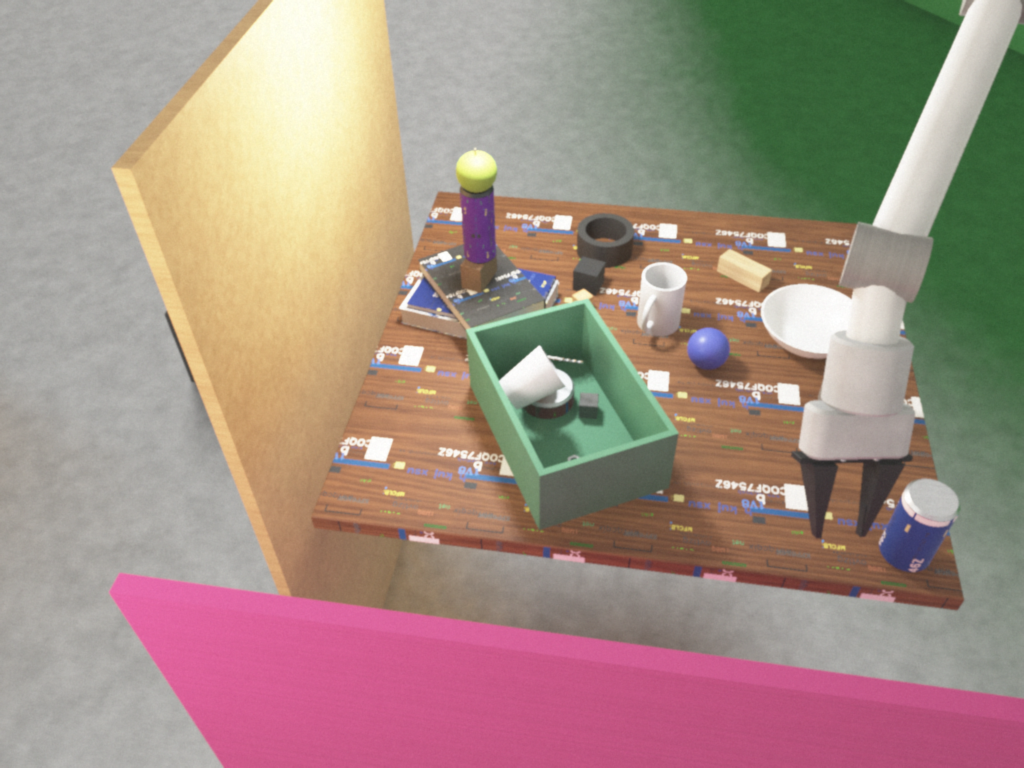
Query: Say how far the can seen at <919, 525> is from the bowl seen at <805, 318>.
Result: 0.50 metres.
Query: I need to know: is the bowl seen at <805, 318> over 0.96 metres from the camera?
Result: Yes.
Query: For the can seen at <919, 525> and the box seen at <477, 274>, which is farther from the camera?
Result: The box.
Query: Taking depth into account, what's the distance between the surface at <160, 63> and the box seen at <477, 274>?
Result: 3.14 metres.
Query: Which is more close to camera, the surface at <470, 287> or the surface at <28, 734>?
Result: The surface at <470, 287>.
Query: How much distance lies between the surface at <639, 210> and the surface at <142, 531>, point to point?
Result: 1.41 metres.
